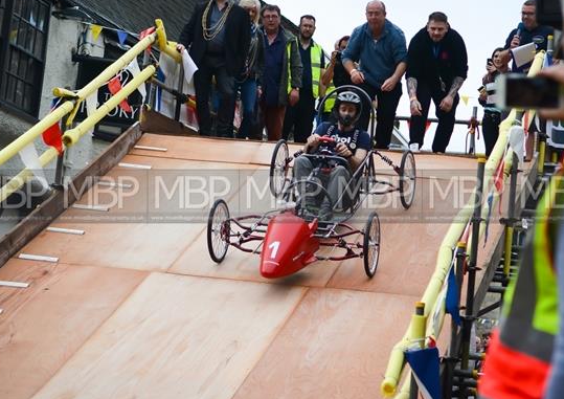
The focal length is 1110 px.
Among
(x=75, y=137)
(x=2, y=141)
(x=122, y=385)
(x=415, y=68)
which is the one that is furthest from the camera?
(x=2, y=141)

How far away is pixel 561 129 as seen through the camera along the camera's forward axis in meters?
10.4

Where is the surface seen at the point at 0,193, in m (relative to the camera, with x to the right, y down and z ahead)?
(-2.51, -0.06, 9.91)

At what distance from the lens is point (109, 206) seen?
11.8 metres

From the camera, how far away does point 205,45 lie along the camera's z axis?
14.4 metres

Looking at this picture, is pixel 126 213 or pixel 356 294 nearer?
pixel 356 294

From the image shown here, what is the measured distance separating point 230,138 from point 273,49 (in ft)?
5.28

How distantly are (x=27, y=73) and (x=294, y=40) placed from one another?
5.22 metres

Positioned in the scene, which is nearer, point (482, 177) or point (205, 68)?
point (482, 177)

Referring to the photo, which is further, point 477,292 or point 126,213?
point 126,213

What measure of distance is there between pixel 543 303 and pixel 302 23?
13.6 meters

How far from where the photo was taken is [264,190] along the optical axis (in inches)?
484

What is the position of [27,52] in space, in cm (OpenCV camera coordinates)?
(-410, -236, 1789)

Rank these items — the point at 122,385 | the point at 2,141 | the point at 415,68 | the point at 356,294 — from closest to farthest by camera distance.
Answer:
the point at 122,385, the point at 356,294, the point at 415,68, the point at 2,141

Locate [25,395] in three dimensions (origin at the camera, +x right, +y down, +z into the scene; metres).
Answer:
(-1.84, 1.40, 7.98)

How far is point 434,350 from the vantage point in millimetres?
6364

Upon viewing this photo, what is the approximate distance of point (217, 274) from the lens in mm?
10105

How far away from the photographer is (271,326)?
899cm

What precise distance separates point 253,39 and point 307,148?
13.9 feet

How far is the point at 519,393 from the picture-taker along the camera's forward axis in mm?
2223

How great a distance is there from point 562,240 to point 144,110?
39.8ft

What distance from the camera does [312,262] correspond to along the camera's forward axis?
10181 millimetres

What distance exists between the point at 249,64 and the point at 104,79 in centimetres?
281
